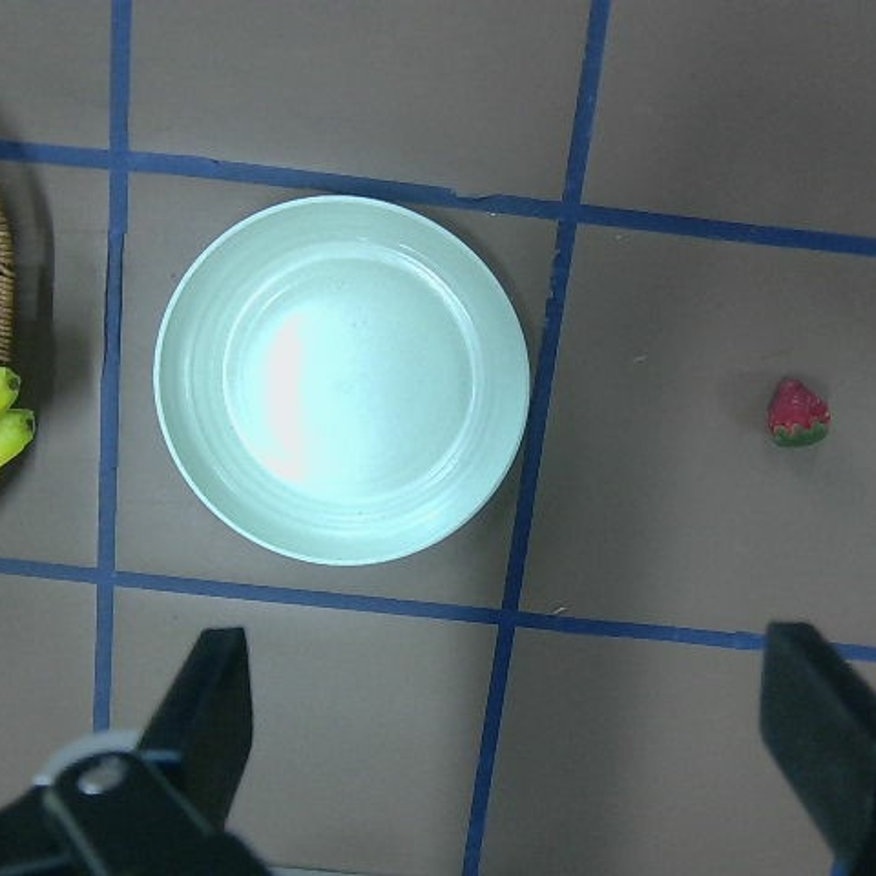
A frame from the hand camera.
| axial distance tip to the strawberry | 0.301 m |
| sideways move to the plate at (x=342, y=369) | 0.073 m to the left |
| L/R offset from the fingertips to the strawberry | 0.171 m to the right |
| the plate along-axis offset from the jaw tips | 0.311 m |
| the plate up/down from approach axis (gripper frame) | 0.011 m up |
